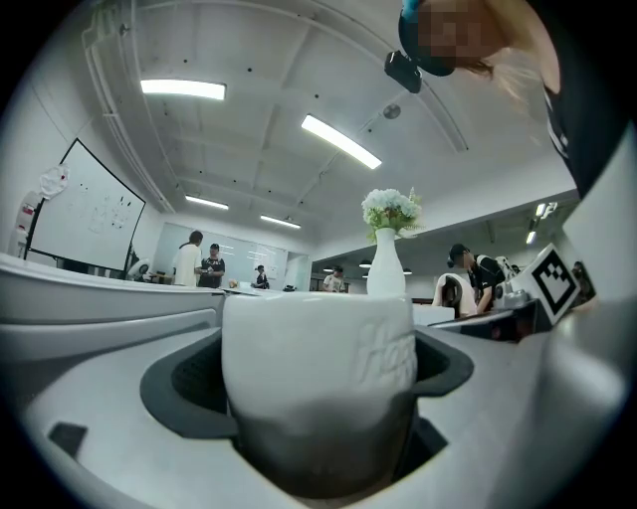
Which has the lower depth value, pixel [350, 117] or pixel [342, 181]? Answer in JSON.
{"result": "pixel [350, 117]"}
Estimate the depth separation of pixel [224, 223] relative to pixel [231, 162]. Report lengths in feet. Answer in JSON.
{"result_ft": 4.6}
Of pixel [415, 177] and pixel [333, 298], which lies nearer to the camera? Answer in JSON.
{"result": "pixel [333, 298]"}
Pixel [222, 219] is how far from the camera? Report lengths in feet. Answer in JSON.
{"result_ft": 14.8}
